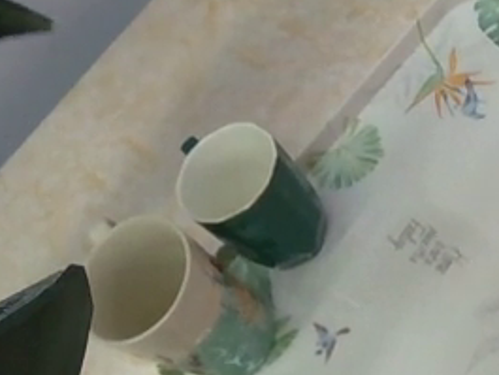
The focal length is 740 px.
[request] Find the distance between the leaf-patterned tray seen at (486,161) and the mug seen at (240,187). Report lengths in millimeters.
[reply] 198 mm.
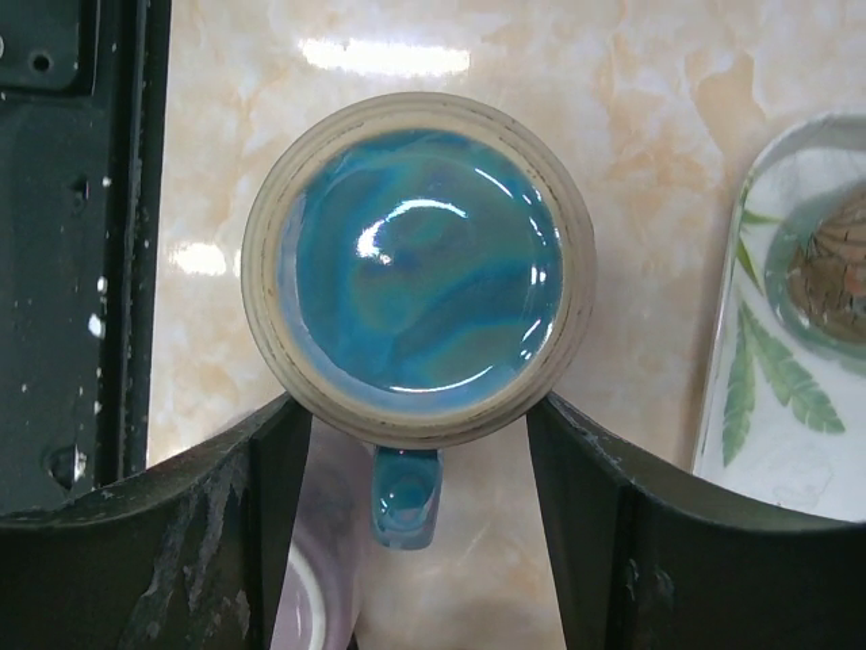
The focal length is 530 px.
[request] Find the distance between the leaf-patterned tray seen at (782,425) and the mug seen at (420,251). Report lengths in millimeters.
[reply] 204 mm.
